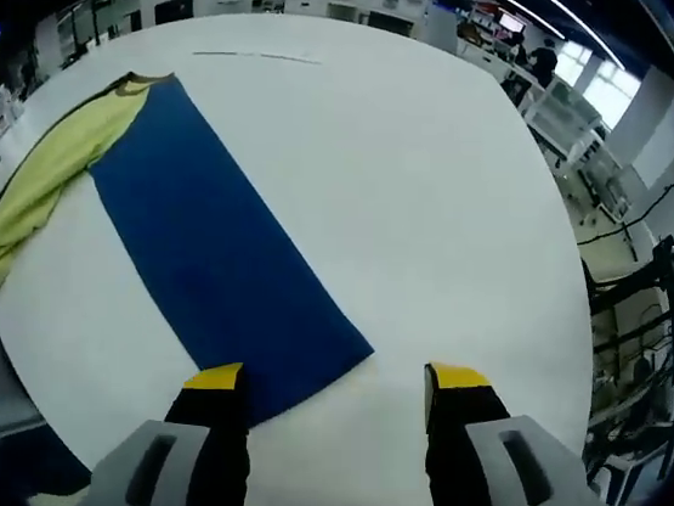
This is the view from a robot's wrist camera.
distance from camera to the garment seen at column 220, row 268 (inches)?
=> 5.9 inches
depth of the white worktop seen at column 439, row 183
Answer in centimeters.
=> 22.4 centimeters
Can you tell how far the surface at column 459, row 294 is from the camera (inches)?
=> 6.6 inches
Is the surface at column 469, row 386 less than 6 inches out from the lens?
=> yes
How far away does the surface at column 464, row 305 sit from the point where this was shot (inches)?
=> 6.4 inches
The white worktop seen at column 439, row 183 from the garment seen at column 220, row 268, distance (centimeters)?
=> 20.0 centimeters
